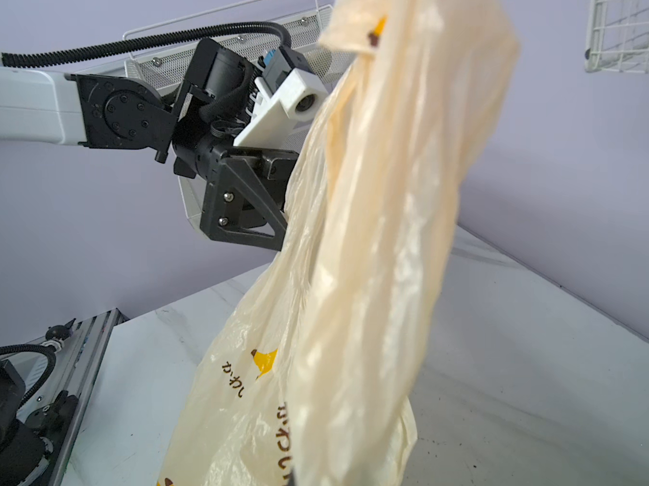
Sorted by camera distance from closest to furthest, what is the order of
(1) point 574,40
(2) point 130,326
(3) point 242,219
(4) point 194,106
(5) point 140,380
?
(3) point 242,219, (4) point 194,106, (1) point 574,40, (5) point 140,380, (2) point 130,326

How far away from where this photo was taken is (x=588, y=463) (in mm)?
298

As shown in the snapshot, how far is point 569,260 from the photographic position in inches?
18.13

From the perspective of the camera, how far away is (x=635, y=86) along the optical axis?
326 mm

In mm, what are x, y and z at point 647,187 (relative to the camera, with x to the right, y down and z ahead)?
(345, -55, 343)

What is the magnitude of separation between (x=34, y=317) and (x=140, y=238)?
0.262 m

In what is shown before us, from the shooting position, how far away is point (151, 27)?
0.512 meters

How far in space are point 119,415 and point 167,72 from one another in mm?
499

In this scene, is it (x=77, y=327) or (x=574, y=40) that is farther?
(x=77, y=327)

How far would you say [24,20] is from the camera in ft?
1.534

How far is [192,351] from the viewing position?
0.541 metres

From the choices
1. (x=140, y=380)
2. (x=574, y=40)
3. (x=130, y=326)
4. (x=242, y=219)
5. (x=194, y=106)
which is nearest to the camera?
(x=242, y=219)

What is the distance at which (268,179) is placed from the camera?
0.882 feet

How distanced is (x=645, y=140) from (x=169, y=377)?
66.9cm

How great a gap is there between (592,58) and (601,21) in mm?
18

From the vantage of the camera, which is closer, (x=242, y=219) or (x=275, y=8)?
(x=242, y=219)

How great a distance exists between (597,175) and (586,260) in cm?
11.3

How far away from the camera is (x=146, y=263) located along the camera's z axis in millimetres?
679

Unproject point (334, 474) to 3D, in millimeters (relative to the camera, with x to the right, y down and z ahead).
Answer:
(2, 43, 65)

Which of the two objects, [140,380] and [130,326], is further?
[130,326]

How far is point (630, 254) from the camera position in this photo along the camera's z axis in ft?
1.250

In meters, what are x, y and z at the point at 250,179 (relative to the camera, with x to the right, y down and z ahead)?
(-0.055, -0.044, 0.240)

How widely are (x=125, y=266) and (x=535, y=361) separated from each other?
72.5 centimetres
